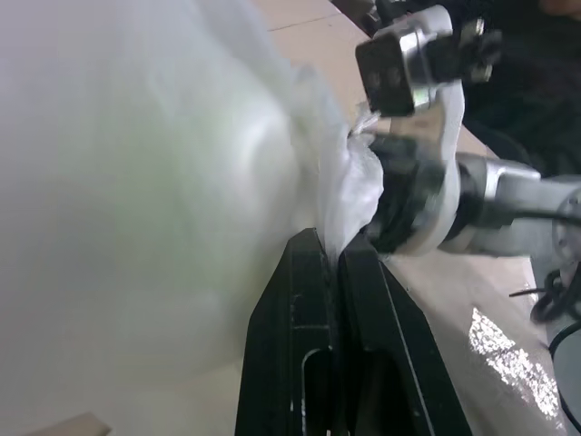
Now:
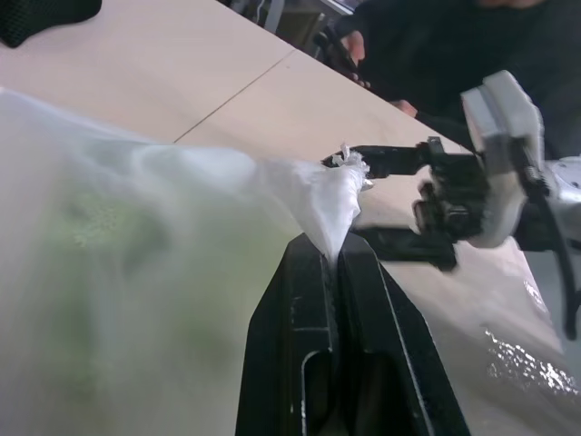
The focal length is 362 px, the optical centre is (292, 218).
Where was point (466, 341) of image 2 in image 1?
[448, 313]
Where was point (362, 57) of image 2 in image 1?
hidden
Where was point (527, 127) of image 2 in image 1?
moved
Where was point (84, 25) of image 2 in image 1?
out of view
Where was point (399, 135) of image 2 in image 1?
hidden
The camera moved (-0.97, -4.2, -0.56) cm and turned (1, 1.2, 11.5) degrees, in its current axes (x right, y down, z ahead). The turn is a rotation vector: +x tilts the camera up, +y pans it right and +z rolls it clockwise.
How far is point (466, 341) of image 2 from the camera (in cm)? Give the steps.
Match in image 1: (448, 313)
Lens distortion: small
With the camera's turn undone = (448, 313) rotated by (-1, -1.2, -11.5) degrees = (456, 287)
Parallax in y = 287 − 341 = -54 px
Pixels from centre = 287 − 218 = 69 px
Depth = (focal length × move down − pixels from centre × move ahead) ÷ parallax = (362 × (-4.2) − 69 × (-0.56)) ÷ (-54) = (-1520.4 − (-38.64)) ÷ (-54) = -1481.76 ÷ (-54) = 27.4 cm
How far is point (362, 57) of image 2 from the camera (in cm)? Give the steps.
Match in image 1: hidden, so can't triangulate
Depth ≈ 85.9 cm
